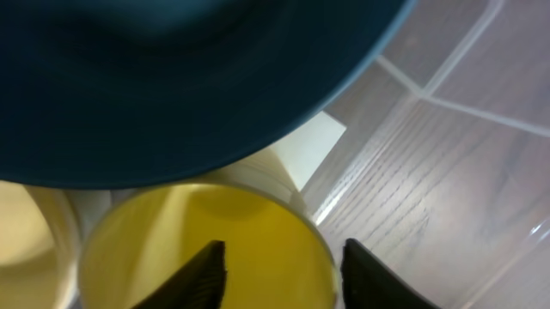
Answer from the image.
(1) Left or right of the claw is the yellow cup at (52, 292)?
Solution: left
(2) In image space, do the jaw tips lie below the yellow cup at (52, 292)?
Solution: no
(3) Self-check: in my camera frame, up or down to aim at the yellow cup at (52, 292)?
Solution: down
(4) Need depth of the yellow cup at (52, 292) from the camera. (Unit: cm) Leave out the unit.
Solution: 15.1
